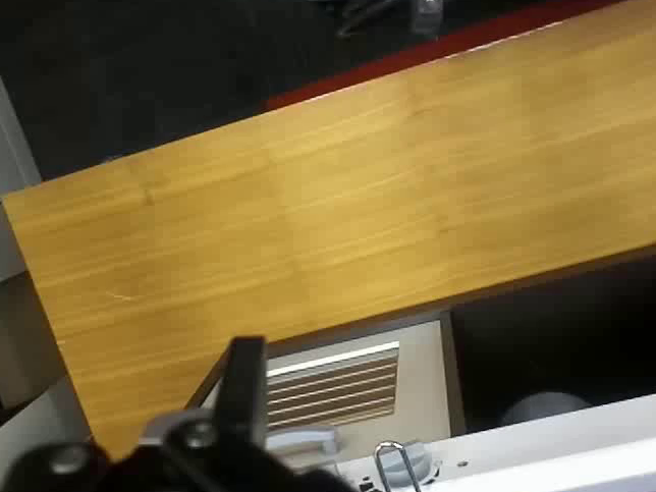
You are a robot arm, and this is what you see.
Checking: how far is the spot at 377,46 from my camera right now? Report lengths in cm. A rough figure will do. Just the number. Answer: 129
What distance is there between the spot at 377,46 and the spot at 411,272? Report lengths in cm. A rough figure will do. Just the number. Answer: 47
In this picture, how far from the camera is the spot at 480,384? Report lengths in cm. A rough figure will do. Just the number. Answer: 97
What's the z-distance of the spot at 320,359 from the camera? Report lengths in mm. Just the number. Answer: 922
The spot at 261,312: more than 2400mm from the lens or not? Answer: no
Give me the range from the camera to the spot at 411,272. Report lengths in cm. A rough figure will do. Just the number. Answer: 101
